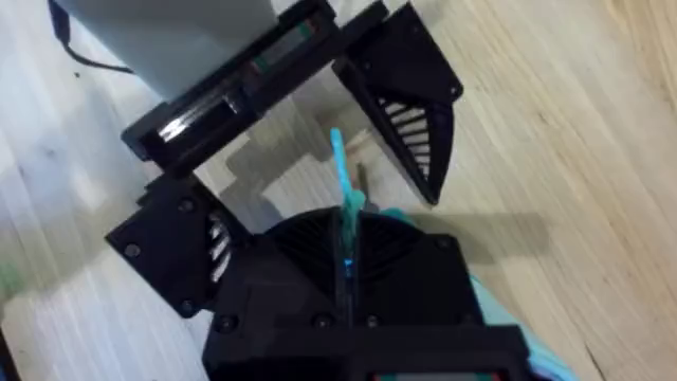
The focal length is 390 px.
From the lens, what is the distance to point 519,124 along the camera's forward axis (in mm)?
283

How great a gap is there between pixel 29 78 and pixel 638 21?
476 mm

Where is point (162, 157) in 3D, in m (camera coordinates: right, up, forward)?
(-0.073, 0.011, 0.157)

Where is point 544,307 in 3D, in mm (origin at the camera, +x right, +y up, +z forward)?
(139, -85, 268)

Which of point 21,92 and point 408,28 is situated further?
point 21,92

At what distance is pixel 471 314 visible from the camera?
0.132 m

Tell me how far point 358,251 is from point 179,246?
7.9 centimetres

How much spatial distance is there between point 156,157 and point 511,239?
0.765 feet

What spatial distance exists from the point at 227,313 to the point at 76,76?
0.935ft

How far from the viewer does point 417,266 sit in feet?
0.493

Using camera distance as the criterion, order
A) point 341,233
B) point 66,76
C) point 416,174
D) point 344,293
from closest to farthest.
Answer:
point 344,293 → point 341,233 → point 416,174 → point 66,76

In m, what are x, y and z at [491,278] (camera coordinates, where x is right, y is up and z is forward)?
(0.104, -0.066, 0.272)

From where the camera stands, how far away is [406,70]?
18.6cm

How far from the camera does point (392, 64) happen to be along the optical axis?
0.604 feet

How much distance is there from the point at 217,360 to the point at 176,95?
96mm

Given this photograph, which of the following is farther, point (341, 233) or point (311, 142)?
point (311, 142)

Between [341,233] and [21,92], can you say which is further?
[21,92]

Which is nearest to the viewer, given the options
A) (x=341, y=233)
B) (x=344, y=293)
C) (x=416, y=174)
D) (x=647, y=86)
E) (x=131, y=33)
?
(x=131, y=33)

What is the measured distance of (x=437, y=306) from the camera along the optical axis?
0.135 meters

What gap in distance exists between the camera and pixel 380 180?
28.6cm

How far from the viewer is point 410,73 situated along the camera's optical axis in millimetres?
186

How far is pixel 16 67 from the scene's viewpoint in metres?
0.318

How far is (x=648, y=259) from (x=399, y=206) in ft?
0.571
